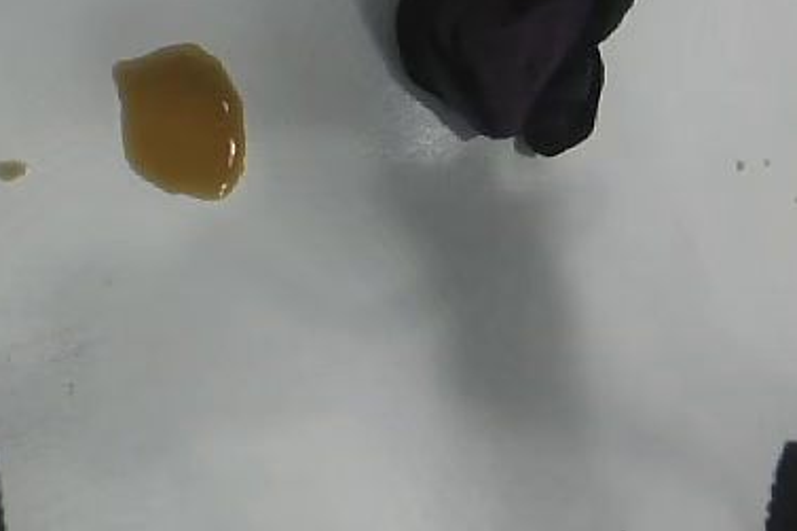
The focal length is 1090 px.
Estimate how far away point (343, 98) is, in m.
0.38
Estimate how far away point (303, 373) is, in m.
0.39
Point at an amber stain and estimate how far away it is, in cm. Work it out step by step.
Pixel: (178, 94)
Endpoints: (172, 48), (192, 194)
Span in pixels = √((192 − 172)² + (194 − 48)²) = 147 px
Real span ≈ 4.7 cm
Depth = focal length × real span / span in pixels = 1090 × 4.7 / 147 = 34.9 cm
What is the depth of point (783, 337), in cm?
52.1
